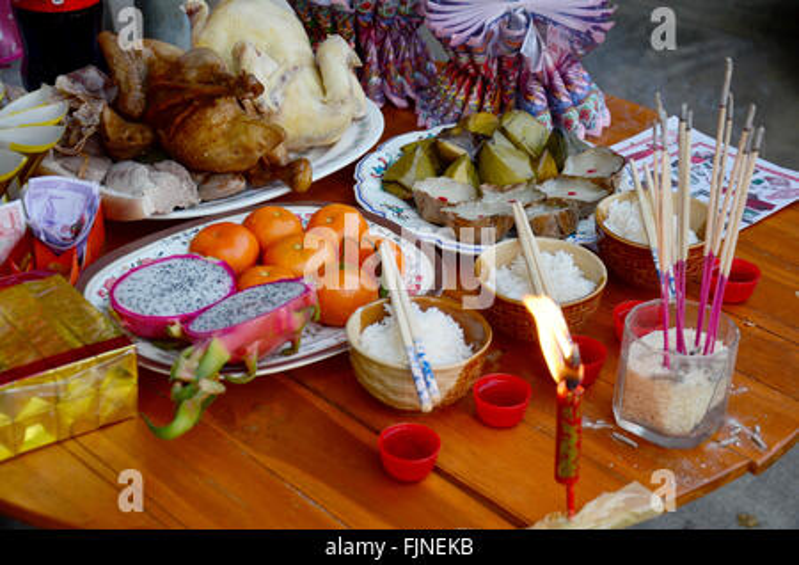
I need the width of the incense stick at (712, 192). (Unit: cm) 0.4 cm
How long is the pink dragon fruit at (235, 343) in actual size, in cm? 17.9 cm
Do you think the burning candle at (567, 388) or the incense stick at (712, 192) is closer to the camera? the burning candle
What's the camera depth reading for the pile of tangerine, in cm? 127.4 cm
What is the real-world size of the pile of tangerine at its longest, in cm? 20.2 cm
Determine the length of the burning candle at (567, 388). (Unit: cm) 15.0 cm
